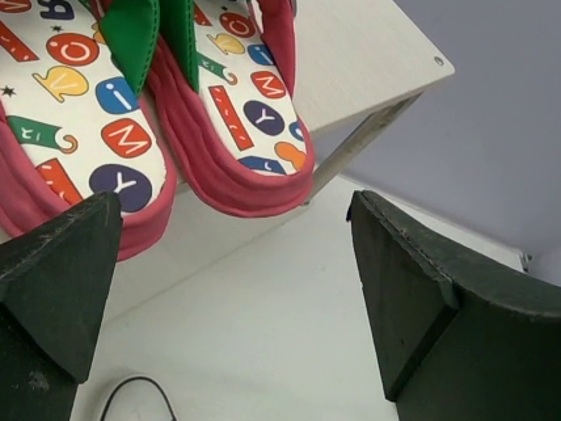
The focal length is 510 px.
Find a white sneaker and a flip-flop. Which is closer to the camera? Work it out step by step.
White sneaker: at (139, 419), depth ~ 52.0 cm
Flip-flop: at (51, 127), depth ~ 21.9 cm
Depths: 21.9 < 52.0
Answer: flip-flop
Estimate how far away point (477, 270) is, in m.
0.086
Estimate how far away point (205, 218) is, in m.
0.633
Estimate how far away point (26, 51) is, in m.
0.241
